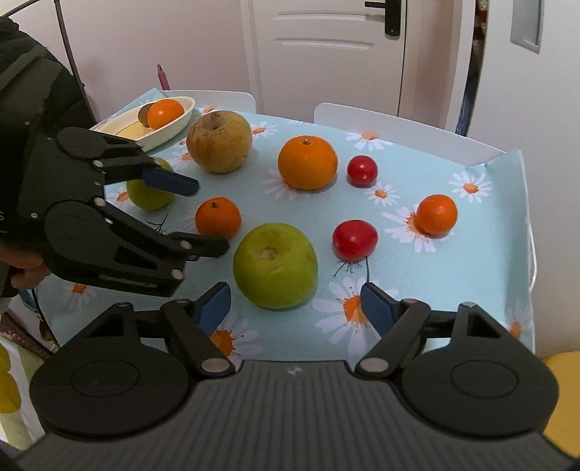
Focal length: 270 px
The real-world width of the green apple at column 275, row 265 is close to 2in.
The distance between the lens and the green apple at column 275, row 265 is 6in.
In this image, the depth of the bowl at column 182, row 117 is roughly 14in.
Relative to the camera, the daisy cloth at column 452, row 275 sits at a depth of 7in.
